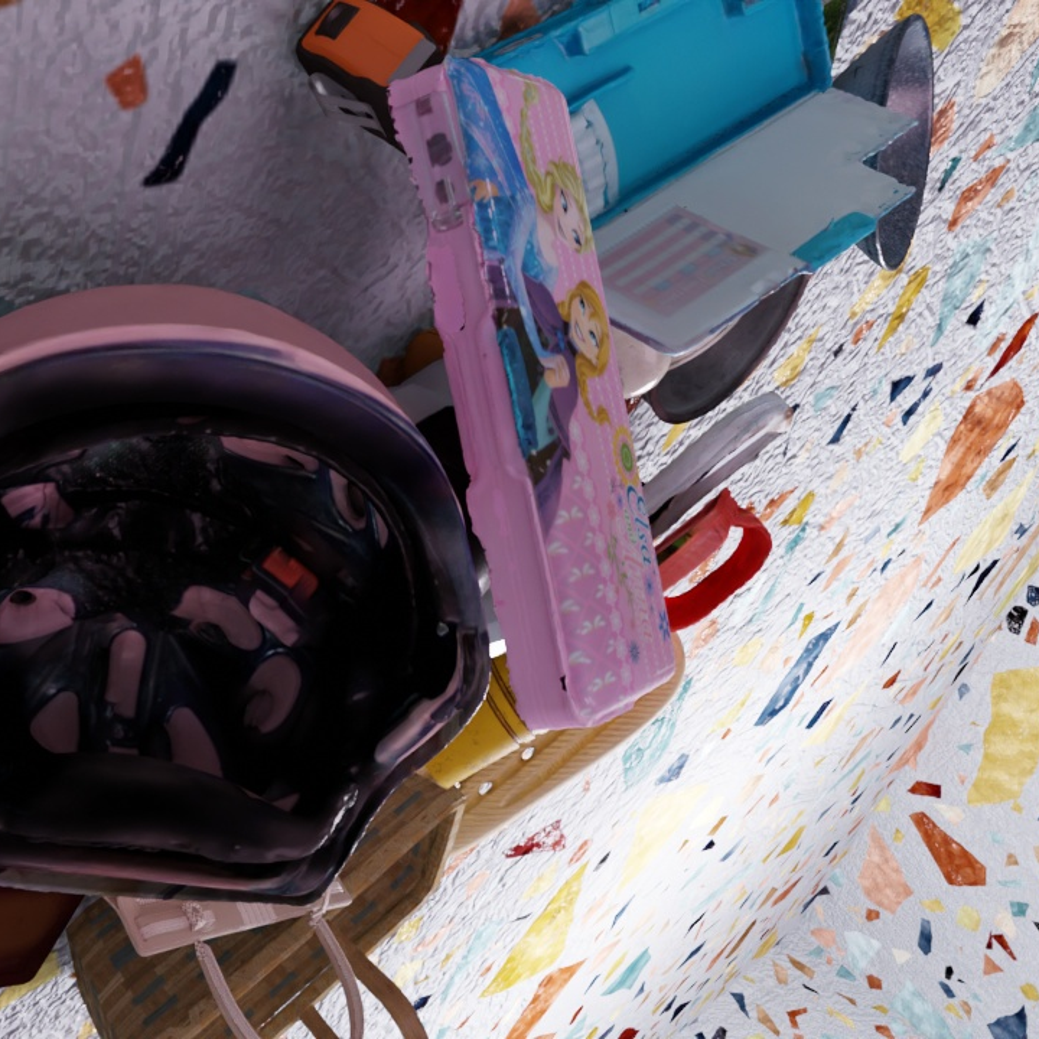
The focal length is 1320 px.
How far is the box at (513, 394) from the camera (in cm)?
50.7
